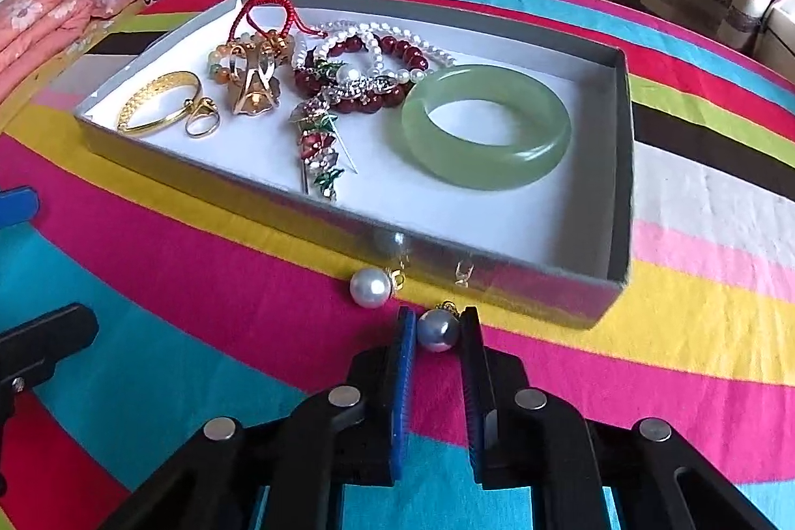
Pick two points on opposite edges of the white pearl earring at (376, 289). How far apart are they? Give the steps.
Real span ≈ 1.4 cm
Endpoints: (376, 267), (376, 308)
Span in the image = 308 - 267 = 41 px
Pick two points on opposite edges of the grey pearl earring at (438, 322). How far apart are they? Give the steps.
Real span ≈ 1.5 cm
Endpoints: (438, 306), (438, 352)
Span in the image = 352 - 306 = 46 px
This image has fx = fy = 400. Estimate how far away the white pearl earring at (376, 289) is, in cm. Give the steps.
Depth = focal length · real span / span in the image = 400 · 1.4 / 41 = 13.7 cm
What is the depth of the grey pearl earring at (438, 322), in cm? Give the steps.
Depth = focal length · real span / span in the image = 400 · 1.5 / 46 = 13.0 cm
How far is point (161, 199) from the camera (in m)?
0.162
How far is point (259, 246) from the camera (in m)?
0.149
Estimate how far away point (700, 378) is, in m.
0.120
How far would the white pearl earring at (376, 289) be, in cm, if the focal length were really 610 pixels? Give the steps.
Depth = focal length · real span / span in the image = 610 · 1.4 / 41 = 20.8 cm
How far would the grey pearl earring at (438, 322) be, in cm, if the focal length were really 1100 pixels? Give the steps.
Depth = focal length · real span / span in the image = 1100 · 1.5 / 46 = 35.9 cm
